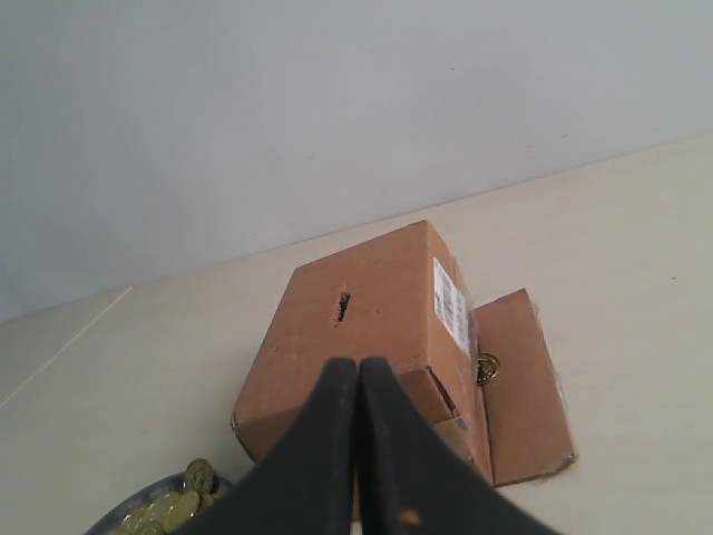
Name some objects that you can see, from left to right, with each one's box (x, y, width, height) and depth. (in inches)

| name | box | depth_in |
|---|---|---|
| dark metal bowl | [85, 473, 148, 62] | 18.5 |
| gold round object | [146, 492, 36, 31] | 18.0 |
| gold round object | [163, 490, 38, 43] | 17.3 |
| gold round object | [184, 458, 31, 36] | 18.1 |
| brown cardboard box | [232, 221, 342, 263] | 14.5 |
| gold round object | [477, 352, 23, 34] | 16.4 |

